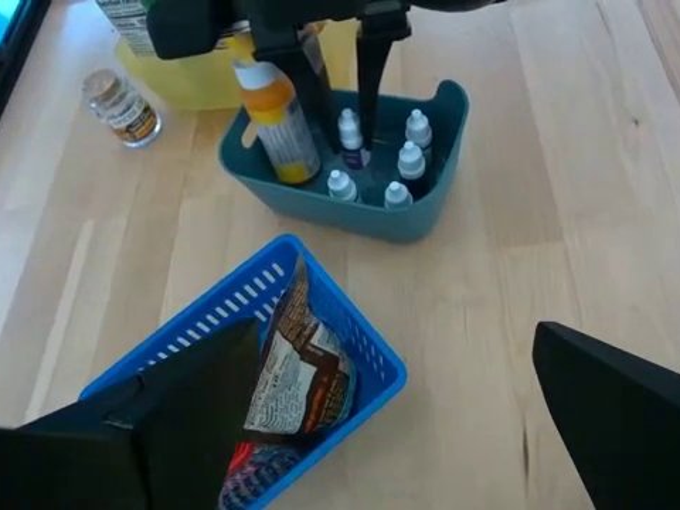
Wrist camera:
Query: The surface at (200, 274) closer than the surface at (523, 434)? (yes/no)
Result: No.
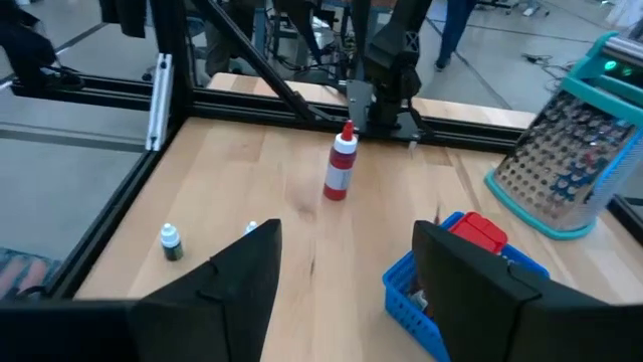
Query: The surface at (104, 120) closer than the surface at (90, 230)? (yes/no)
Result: No.
